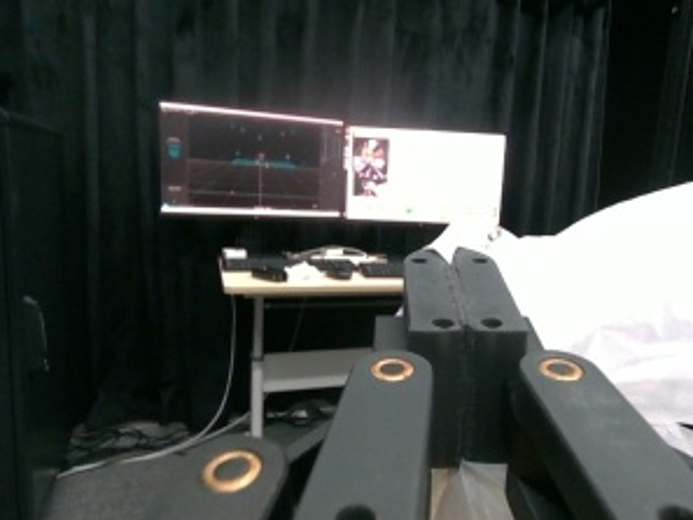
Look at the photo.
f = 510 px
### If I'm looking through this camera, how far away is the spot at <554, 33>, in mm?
2197 millimeters

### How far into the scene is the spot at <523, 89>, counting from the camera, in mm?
2179 millimeters

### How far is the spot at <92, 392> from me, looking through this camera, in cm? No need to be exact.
196 centimeters

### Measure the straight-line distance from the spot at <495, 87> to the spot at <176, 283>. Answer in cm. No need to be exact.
155 centimeters

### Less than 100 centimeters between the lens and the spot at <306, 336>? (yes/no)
no

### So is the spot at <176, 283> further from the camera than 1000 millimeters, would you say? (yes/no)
yes

